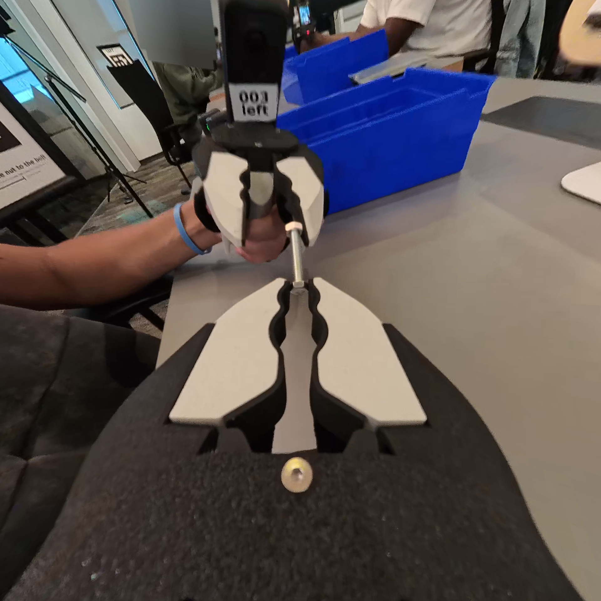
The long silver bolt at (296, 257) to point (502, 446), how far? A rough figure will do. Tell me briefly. Looks like 168 millimeters.
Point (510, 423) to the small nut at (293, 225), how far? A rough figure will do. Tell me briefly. Looks like 183 millimeters.
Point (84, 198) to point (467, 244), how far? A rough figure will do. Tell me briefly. Looks like 4593 millimeters.
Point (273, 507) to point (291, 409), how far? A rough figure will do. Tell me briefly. Looks like 163 millimeters.
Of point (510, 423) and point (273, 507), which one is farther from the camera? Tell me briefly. Probably point (510, 423).
